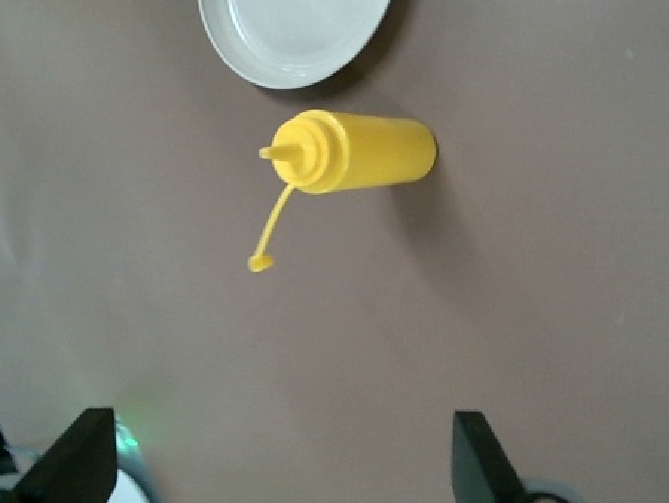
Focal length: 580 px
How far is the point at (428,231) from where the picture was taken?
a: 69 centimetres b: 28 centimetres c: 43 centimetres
c: 43 centimetres
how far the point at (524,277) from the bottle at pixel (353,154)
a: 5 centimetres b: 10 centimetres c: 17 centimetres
c: 17 centimetres
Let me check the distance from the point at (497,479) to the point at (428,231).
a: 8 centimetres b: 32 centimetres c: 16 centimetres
b: 32 centimetres
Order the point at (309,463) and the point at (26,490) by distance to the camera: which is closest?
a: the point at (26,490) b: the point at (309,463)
a: the point at (26,490)
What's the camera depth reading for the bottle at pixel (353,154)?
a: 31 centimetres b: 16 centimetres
a: 31 centimetres
